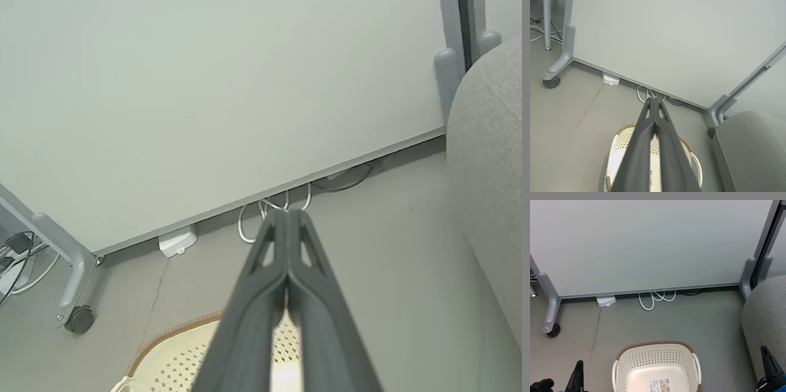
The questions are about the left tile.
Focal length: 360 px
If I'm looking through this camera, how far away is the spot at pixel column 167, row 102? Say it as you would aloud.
Seventy centimetres
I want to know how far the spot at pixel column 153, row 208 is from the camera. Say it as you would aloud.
Eighty-seven centimetres
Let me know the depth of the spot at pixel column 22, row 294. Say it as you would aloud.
One hundred thirteen centimetres
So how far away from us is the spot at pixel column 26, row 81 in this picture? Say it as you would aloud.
Sixty-eight centimetres
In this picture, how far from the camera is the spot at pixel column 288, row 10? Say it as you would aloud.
Fifty-nine centimetres
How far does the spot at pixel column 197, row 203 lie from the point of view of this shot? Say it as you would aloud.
Eighty-six centimetres
